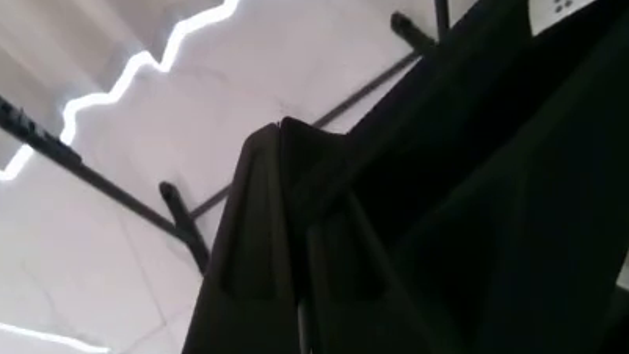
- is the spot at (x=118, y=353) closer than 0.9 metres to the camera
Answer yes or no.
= No.
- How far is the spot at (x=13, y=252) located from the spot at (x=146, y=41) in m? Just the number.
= 0.69
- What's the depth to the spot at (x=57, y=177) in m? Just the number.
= 1.37
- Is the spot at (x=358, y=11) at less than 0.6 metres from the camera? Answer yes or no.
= No.
